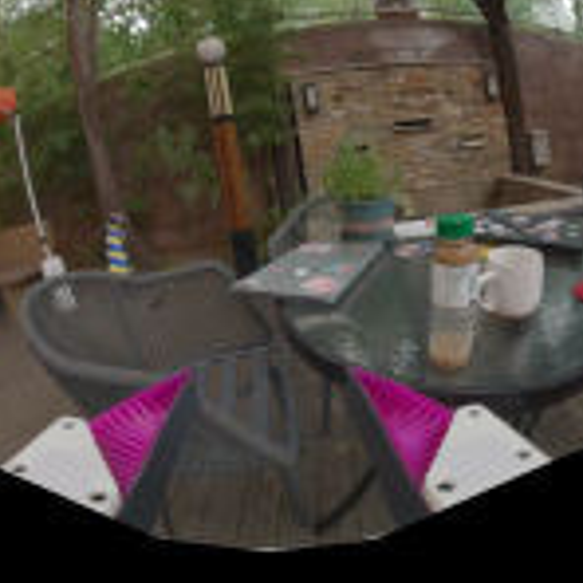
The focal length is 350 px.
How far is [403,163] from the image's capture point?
3.59 m

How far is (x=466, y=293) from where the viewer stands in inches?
12.87

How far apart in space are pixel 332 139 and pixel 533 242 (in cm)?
322.7

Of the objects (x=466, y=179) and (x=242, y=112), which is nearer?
(x=242, y=112)

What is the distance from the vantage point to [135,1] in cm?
219.2

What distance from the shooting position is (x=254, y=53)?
2.49 m

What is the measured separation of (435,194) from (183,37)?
10.642 feet

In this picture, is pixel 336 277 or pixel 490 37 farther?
pixel 490 37

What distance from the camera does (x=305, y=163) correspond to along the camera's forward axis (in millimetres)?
3515

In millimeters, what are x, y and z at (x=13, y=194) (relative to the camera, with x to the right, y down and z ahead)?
(-2873, -879, 2596)

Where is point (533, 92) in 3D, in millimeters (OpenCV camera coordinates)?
(3475, -2536, 3245)

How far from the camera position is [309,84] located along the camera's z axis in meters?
3.14

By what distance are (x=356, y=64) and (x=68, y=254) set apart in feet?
12.56

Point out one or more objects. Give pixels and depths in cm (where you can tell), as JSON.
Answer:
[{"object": "potted plant", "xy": [360, 187], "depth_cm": 81.8}, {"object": "tall pale cup", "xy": [518, 285], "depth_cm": 37.6}, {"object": "green-topped container", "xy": [454, 234], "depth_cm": 31.0}, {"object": "round glass table", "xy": [557, 352]}, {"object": "grey metal mesh chair", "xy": [163, 324]}]

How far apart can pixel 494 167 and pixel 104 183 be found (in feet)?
14.61

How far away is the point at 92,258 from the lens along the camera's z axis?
3249 millimetres

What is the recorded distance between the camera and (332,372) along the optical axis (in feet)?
1.44

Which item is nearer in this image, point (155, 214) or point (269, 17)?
point (269, 17)
